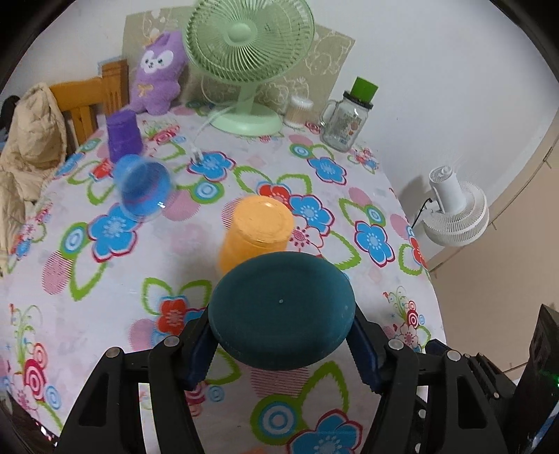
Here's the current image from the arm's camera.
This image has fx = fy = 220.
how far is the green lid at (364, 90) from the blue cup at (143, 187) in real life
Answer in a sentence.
The vector from the blue cup at (143, 187) to the green lid at (364, 90) has a length of 45.3 centimetres.
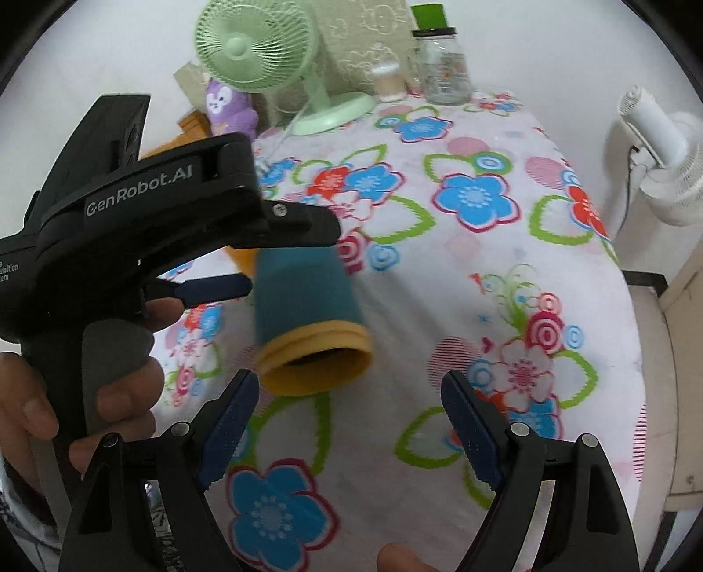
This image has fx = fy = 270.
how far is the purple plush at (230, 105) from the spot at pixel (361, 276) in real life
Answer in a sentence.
The vector from the spot at pixel (361, 276) to the purple plush at (230, 105) has a length of 54.6 centimetres.
